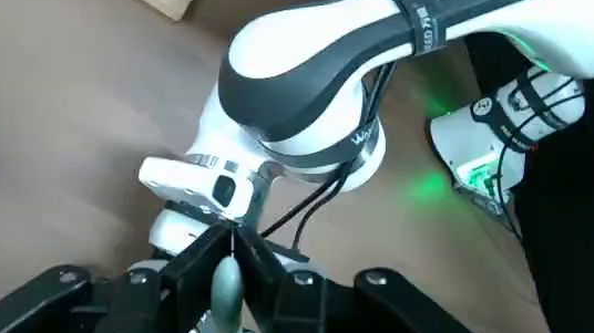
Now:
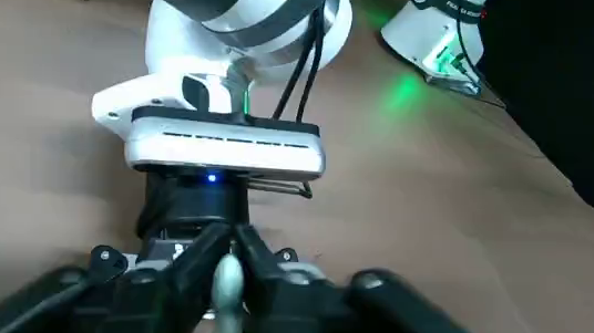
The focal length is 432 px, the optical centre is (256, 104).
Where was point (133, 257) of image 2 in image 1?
hidden
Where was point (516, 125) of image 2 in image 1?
[524, 261]
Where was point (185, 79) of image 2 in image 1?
[219, 177]
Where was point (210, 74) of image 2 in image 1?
[242, 165]
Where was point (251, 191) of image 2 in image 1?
hidden
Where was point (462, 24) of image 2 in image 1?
[508, 151]
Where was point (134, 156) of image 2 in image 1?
[159, 240]
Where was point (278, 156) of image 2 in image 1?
hidden
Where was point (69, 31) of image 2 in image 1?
[151, 50]
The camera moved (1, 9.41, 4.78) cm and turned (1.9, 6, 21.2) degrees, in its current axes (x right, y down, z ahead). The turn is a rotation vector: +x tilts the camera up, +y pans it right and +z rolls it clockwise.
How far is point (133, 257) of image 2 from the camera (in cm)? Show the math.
Same point in image 1: hidden, so can't triangulate
Depth ≈ 30.0 cm
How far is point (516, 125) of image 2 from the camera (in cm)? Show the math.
Same point in image 1: (524, 261)
Lens distortion: small
Without the rotation = (524, 261) rotated by (-1.9, -6, -21.2) degrees = (506, 172)
Disparity in y = 172 − 125 = 47 px
Pixels from centre = 172 − 104 = 68 px
Depth = (focal length × move down − pixels from centre × move ahead) / disparity = (432 × 9.41 − 68 × 4.78) / 47 = (4065.12 − 325.04) / 47 = 3740.08 / 47 = 79.6 cm
